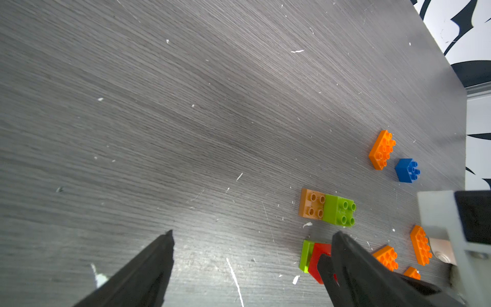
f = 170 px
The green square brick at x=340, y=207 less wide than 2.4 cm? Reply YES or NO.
NO

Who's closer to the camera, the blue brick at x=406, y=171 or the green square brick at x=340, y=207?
The green square brick

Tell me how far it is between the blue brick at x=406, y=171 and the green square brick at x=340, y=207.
21.2 cm

